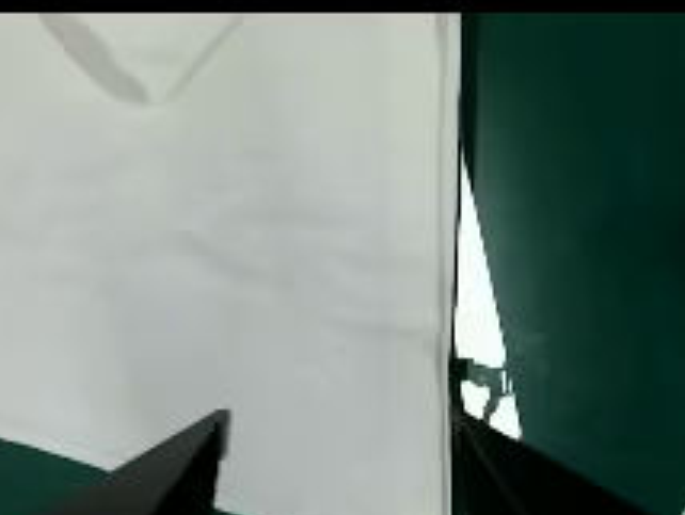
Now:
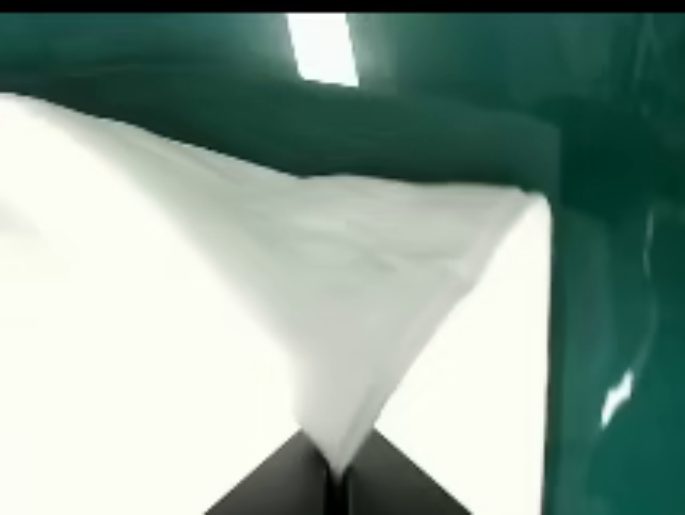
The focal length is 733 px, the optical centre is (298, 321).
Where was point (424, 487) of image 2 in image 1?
on the gripper
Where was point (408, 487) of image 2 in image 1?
on the gripper
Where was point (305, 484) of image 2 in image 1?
on the gripper
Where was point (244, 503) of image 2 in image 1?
on the gripper
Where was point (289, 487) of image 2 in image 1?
on the gripper
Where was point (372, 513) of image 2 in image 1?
on the gripper
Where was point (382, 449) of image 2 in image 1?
on the gripper
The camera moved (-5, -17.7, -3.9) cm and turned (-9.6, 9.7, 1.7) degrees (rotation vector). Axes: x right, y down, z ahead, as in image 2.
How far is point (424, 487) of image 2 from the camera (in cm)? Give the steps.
Same point in image 1: it moves with the camera, so can't triangulate
Depth ≈ 12.3 cm
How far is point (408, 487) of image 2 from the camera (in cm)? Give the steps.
Same point in image 1: it moves with the camera, so can't triangulate
Depth ≈ 12.2 cm
